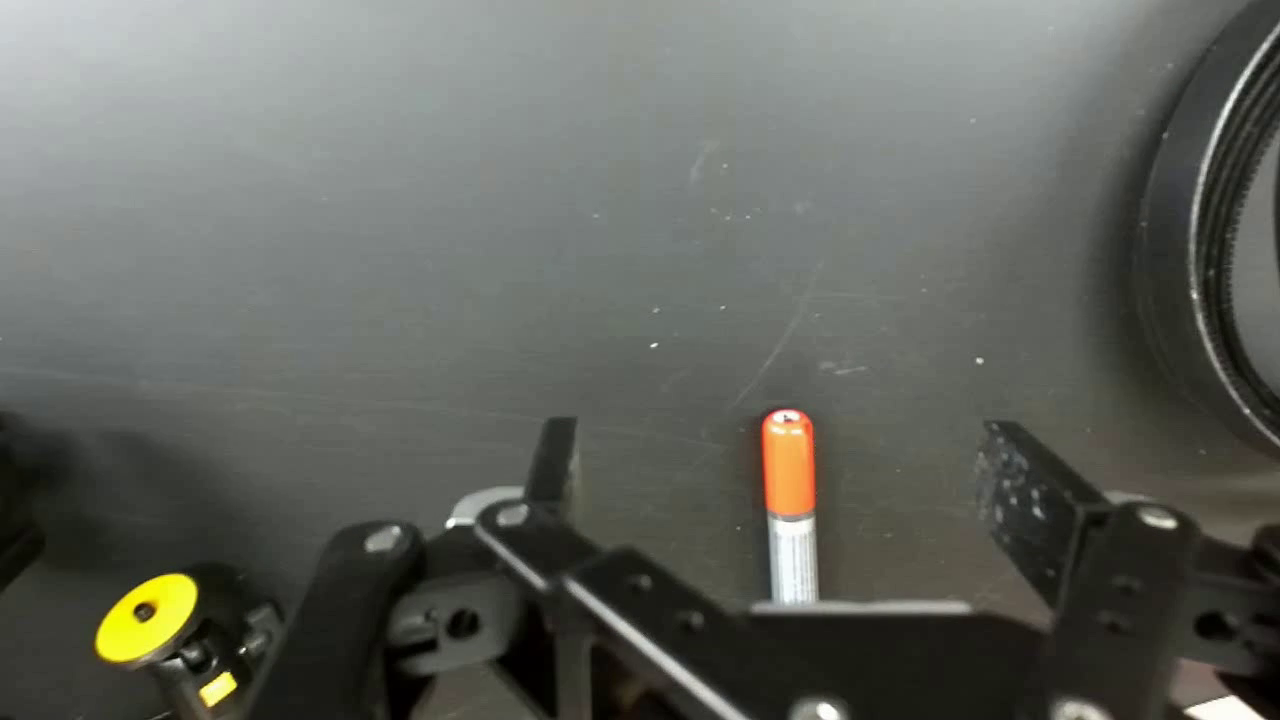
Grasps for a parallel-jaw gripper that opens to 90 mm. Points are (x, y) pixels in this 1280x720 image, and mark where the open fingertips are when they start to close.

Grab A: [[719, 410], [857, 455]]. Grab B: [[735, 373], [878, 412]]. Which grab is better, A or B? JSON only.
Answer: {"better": "A", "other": "slips"}

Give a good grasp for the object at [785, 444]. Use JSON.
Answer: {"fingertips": [[734, 501], [834, 491]]}

